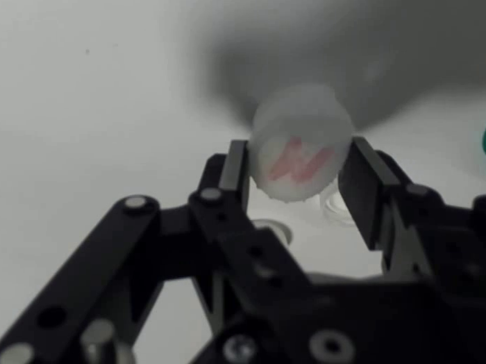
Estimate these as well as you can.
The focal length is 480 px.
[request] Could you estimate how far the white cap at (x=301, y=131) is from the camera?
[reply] 15.6 cm
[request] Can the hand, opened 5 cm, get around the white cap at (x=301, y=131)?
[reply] yes
